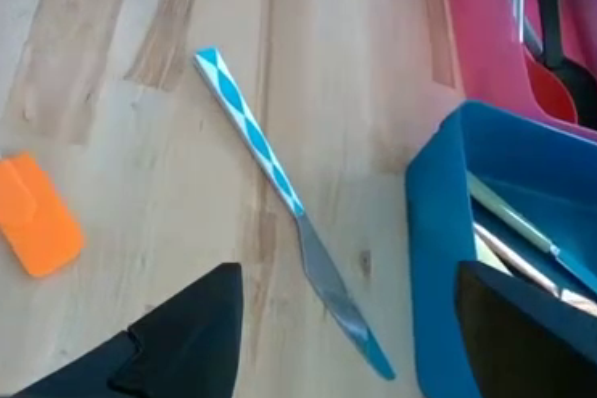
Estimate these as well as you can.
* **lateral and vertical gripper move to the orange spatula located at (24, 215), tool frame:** left: 5.7 in / down: 1.5 in
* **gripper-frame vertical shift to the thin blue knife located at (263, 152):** down: 1.2 in
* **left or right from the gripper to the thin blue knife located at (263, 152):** left
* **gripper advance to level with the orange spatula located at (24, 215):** 5.2 in
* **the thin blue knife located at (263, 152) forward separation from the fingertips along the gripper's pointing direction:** 8.4 in
